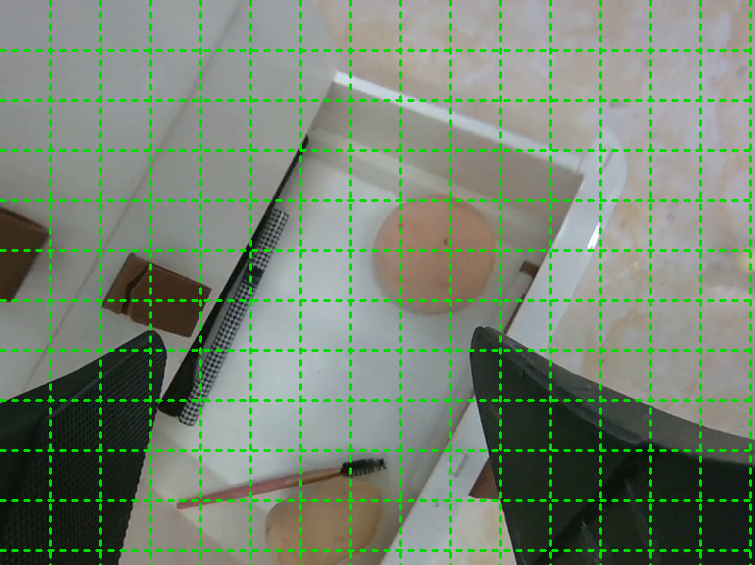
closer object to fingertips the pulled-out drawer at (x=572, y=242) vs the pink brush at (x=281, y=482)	The pulled-out drawer
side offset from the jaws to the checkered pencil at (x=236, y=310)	Left: 45mm
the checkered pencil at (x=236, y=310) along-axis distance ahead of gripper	89mm
